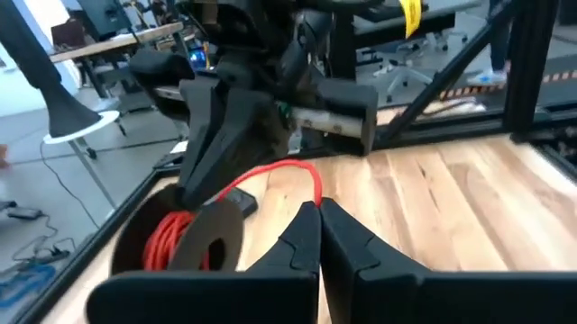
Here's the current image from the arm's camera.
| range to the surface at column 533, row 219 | 36 centimeters |
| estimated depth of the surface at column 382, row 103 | 258 centimeters |
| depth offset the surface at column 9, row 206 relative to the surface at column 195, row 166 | 212 centimeters |
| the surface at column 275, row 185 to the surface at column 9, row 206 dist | 284 centimeters |
